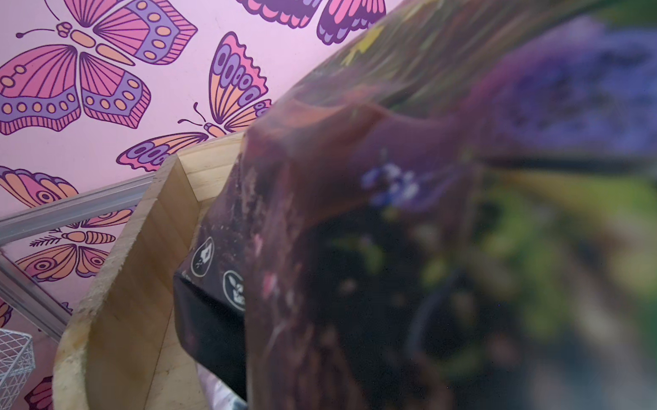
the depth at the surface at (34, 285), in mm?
512

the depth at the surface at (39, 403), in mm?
505

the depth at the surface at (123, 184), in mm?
430

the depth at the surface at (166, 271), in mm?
196

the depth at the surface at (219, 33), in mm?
370

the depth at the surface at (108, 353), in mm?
136

